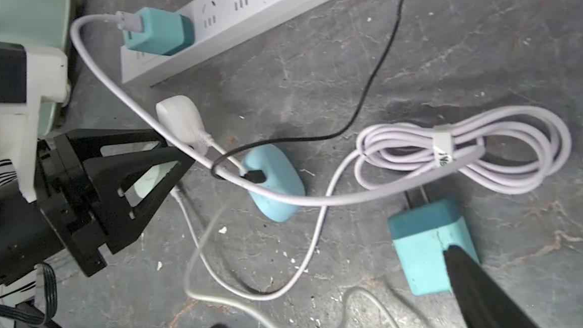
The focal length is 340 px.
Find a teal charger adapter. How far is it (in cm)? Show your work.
Pixel: (160, 32)
Edge pixels: (152, 54), (161, 10)
Apparent size = √((161 − 152)² + (54 − 10)²) = 45 px
True size ≈ 4.2 cm
Distance from the camera = focal length × true size / apparent size = 340 × 4.2 / 45 = 31.7 cm
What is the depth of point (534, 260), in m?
0.20
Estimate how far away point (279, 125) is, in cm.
30.7
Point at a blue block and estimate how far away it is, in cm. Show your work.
Pixel: (428, 227)
Edge pixels: (400, 260), (469, 236)
Apparent size = √((469 − 400)² + (260 − 236)²) = 73 px
True size ≈ 4.4 cm
Distance from the camera = focal length × true size / apparent size = 340 × 4.4 / 73 = 20.5 cm
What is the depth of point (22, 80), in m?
0.22
